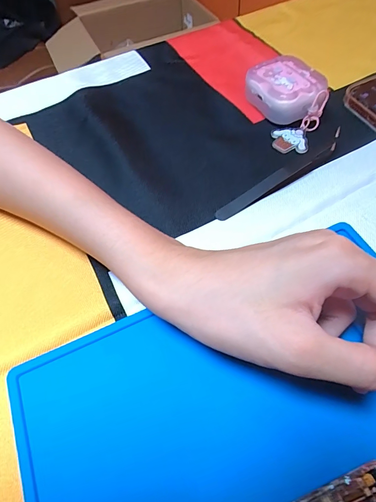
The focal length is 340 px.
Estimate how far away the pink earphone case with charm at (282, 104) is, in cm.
28.1
